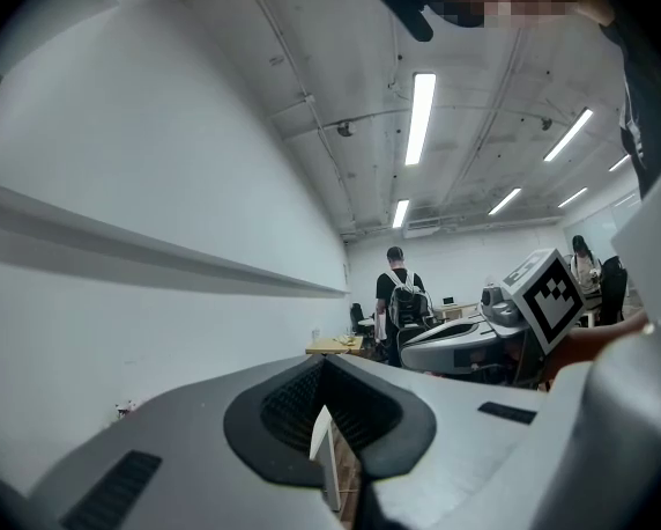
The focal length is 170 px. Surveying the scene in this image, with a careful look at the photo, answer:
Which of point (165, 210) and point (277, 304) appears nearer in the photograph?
point (165, 210)

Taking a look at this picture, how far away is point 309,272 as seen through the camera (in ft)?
6.12

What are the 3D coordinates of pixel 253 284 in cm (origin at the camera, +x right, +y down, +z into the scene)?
(-56.0, 13.8, 120.1)

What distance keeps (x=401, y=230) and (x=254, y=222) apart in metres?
4.56

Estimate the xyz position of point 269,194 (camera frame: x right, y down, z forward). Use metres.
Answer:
(-0.474, -0.554, 1.281)

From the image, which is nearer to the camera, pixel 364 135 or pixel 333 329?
pixel 364 135

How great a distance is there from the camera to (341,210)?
11.491 ft

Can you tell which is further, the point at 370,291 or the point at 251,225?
the point at 370,291

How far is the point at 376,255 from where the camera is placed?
4839 mm

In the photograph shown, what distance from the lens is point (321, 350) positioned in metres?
1.81

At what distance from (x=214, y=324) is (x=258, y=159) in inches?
46.76

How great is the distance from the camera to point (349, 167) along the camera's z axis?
8.423ft

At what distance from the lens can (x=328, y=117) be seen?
1.66 meters

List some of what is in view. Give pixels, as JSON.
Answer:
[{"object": "backpack", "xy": [400, 307]}]

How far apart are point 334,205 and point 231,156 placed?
2.58 meters

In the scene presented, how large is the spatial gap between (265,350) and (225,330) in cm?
41.6

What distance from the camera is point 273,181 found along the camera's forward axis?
4.494 feet

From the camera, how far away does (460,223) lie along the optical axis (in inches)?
165.48
